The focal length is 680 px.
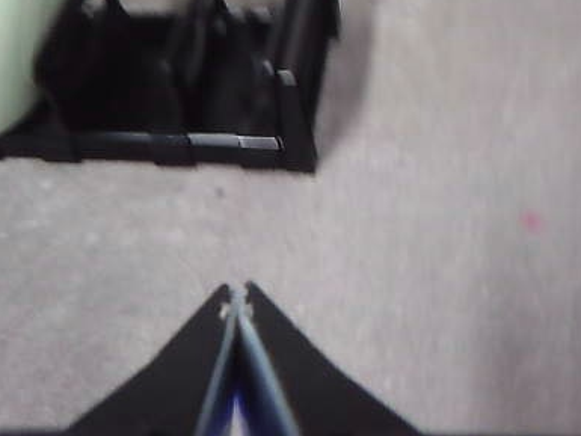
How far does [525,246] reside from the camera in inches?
13.12

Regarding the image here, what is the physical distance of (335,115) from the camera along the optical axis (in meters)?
0.395

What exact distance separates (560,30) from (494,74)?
4.9 centimetres

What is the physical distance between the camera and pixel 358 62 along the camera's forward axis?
0.414m

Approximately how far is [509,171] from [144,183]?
199 millimetres

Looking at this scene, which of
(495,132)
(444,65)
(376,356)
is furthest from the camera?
(444,65)

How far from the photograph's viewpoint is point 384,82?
402 mm

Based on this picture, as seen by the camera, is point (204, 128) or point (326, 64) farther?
point (326, 64)

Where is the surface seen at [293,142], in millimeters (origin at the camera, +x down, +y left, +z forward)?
(-40, -2, 355)

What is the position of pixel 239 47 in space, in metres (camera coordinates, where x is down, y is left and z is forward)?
(-0.108, 0.032, 0.421)

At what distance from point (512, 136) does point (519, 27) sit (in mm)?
81

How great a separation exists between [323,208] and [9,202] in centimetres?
18.8

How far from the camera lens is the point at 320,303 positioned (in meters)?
0.334

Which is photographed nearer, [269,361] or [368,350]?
[269,361]

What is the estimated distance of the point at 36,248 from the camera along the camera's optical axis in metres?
0.376

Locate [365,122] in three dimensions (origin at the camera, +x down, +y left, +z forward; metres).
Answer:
(-0.054, -0.043, 0.388)

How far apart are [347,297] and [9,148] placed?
0.228m

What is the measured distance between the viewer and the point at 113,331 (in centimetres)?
34.2

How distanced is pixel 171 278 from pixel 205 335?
0.253 meters

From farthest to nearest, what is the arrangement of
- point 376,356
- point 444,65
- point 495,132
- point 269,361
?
point 444,65 → point 495,132 → point 376,356 → point 269,361

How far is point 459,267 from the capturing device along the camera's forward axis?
1.092 ft

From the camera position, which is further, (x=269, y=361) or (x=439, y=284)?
(x=439, y=284)

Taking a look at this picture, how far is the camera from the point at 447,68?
1.308ft
